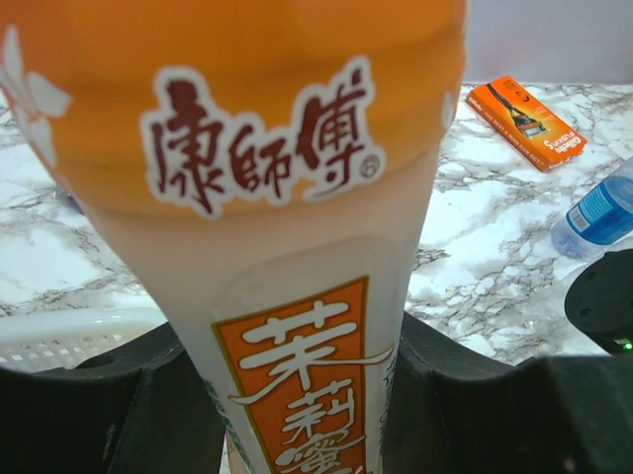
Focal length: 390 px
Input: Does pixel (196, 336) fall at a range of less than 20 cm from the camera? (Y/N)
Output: Y.
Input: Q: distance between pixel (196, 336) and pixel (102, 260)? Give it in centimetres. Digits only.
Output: 40.7
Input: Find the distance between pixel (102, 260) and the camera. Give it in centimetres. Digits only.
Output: 41.3
